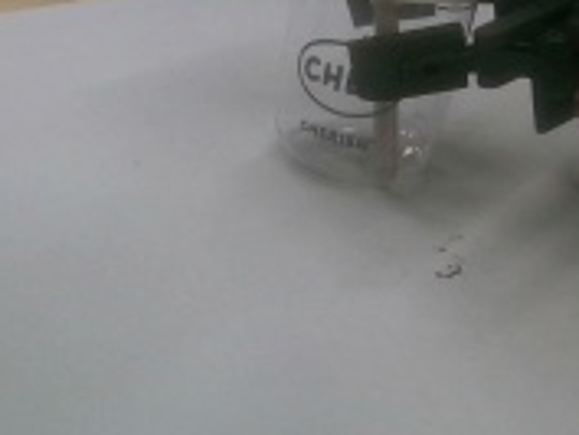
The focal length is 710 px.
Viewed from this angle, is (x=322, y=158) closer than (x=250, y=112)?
Yes

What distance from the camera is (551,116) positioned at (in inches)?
10.29

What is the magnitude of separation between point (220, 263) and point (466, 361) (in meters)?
0.084

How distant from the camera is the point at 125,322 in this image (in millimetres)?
216

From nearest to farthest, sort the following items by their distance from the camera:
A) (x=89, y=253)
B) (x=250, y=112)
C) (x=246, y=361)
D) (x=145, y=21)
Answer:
(x=246, y=361) < (x=89, y=253) < (x=250, y=112) < (x=145, y=21)

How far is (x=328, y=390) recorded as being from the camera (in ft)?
0.682

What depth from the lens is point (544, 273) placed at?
274mm

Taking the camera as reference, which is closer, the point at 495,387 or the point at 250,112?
the point at 495,387

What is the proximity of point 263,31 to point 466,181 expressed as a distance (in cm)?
18.7

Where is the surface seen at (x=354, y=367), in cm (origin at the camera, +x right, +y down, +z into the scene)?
(1.9, 4.4, 21.7)

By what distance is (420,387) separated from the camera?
0.706 feet

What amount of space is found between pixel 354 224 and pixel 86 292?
0.355ft

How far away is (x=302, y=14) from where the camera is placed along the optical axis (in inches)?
10.55

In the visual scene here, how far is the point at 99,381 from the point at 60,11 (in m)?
0.304

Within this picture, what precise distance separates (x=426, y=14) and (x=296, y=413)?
0.477ft

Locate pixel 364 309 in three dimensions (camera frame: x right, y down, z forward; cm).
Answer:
(2.4, 3.0, 24.0)

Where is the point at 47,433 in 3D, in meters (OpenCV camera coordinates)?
(-0.062, 0.055, 0.179)

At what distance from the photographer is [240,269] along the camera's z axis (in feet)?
0.807

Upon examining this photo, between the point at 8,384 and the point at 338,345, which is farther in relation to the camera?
the point at 338,345

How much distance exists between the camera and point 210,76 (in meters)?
0.375

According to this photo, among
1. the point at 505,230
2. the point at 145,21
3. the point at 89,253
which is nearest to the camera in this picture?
the point at 89,253

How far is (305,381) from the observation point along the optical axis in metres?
0.209

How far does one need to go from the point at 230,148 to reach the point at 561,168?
15.7cm
